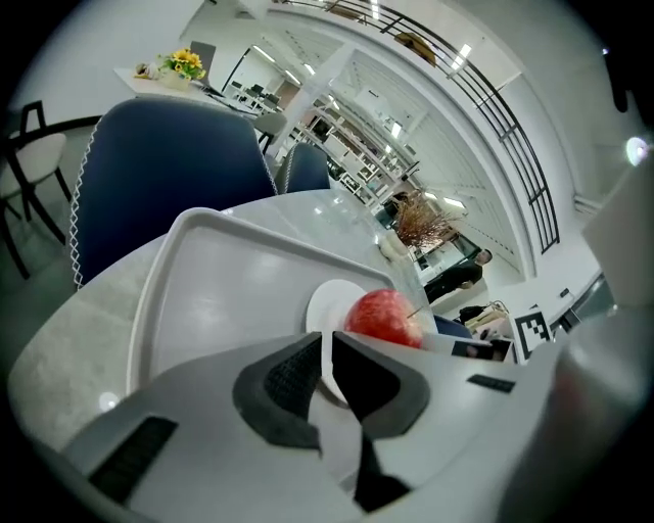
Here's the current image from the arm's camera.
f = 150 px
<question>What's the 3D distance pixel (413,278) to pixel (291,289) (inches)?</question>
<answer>27.0</answer>
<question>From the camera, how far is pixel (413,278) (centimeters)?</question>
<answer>68.3</answer>
